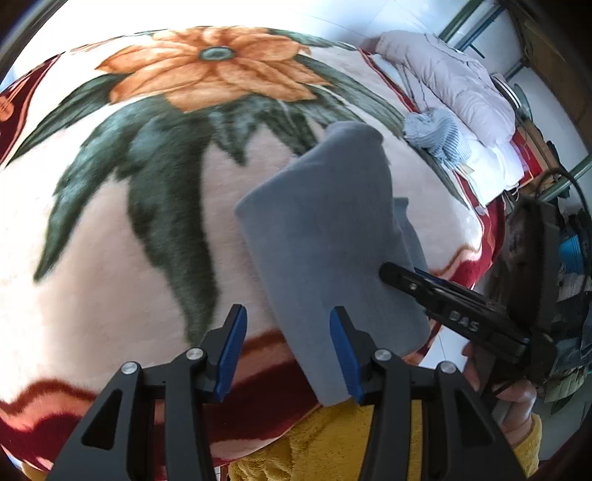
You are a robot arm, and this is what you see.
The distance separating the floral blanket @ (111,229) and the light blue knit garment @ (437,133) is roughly 0.527 m.
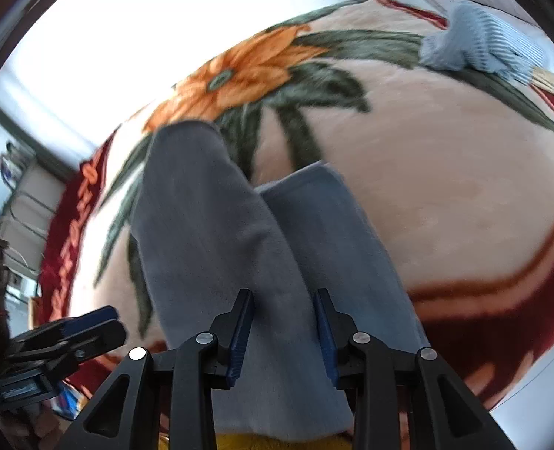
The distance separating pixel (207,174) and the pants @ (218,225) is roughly 0.034 m.
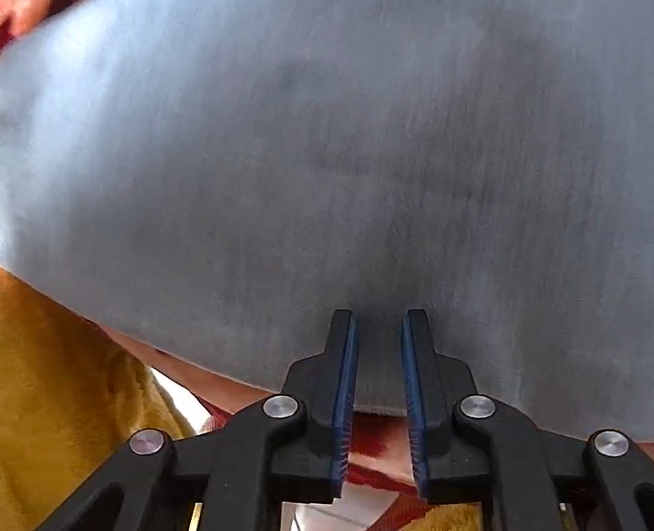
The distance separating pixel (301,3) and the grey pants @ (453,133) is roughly 0.075 m.
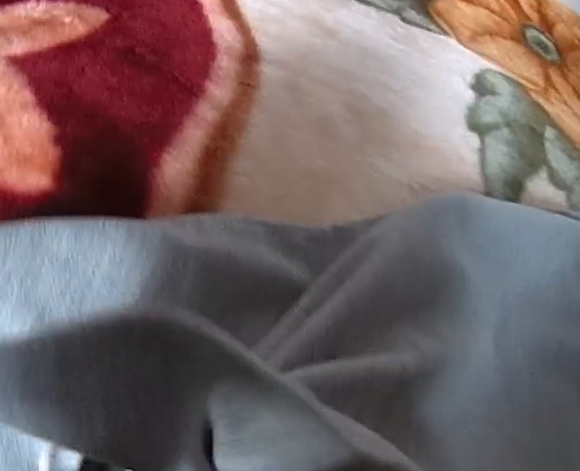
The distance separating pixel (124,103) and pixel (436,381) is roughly 0.177 m.
